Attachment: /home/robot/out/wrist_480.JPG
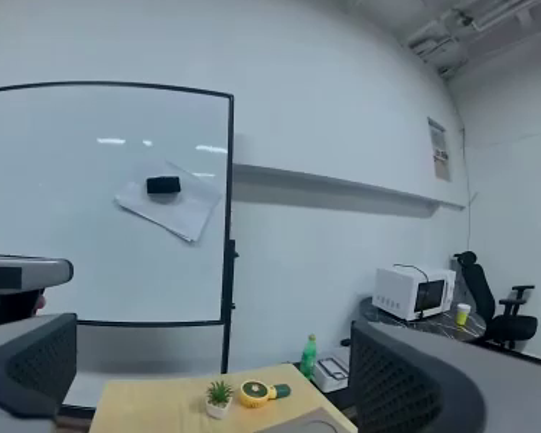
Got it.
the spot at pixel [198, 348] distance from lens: 39.7 inches.
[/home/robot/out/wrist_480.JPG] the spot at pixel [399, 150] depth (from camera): 62.1 inches.
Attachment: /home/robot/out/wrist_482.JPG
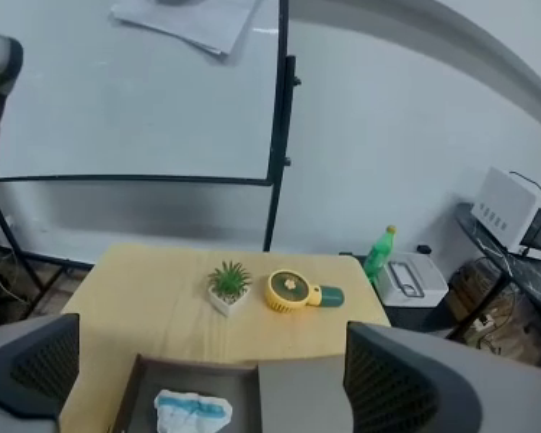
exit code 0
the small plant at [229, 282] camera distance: 13.4 inches.
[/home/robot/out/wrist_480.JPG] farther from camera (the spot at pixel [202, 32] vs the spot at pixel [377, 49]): The spot at pixel [377, 49].
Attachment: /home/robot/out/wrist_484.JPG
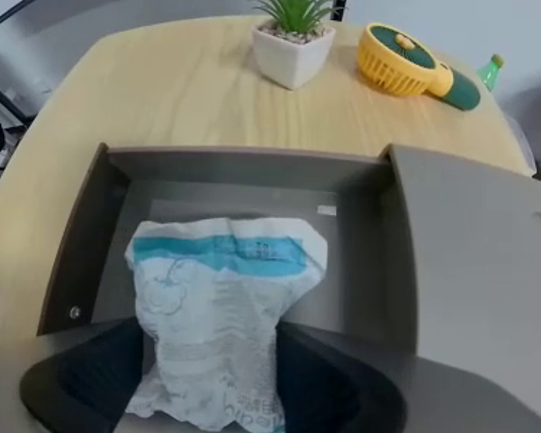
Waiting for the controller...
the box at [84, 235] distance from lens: 3.6 inches.
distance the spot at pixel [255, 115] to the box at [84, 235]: 5.9 inches.
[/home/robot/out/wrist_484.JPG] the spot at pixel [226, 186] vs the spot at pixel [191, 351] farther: The spot at pixel [226, 186].
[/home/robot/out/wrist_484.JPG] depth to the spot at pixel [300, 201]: 5.3 inches.
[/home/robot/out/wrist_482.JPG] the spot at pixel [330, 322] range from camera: 14.8 inches.
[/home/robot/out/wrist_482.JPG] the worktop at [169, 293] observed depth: 14.4 inches.
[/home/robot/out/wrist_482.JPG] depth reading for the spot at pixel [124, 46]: 14.4 inches.
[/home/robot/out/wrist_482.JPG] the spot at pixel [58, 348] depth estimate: 2.2 inches.
